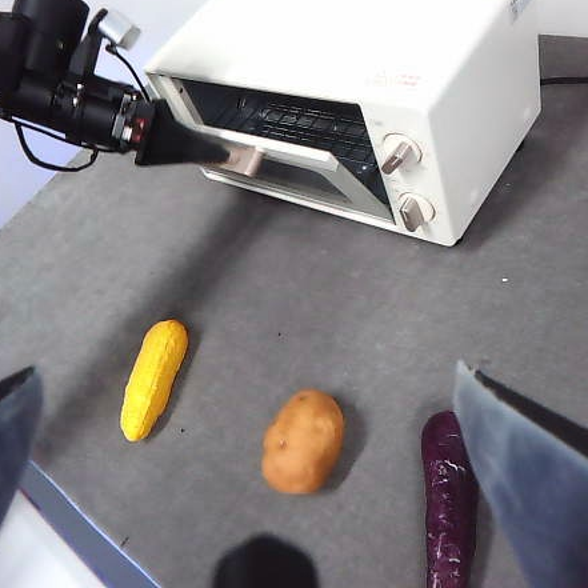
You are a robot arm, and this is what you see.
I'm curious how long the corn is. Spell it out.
Thirteen centimetres
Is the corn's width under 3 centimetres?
No
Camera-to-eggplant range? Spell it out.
Forty-six centimetres
